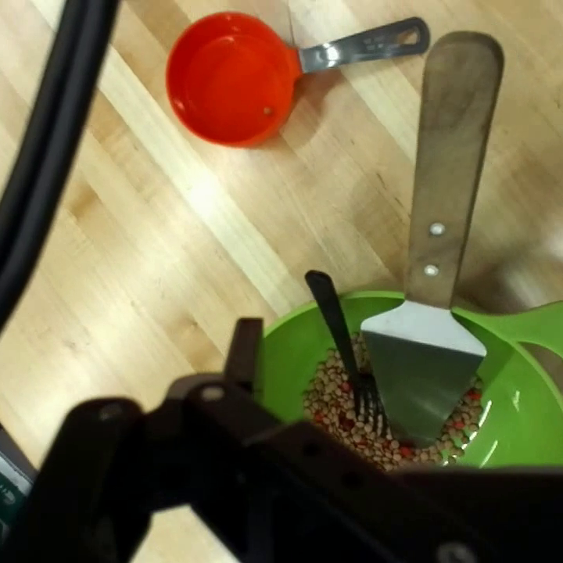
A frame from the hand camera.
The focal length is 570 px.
To carry the wooden handle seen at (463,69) over to the red measuring cup, should the arm head toward the left side of the frame?
Answer:
Yes
Would a person facing the camera need to reach to their right to get the wooden handle?
Answer:
No
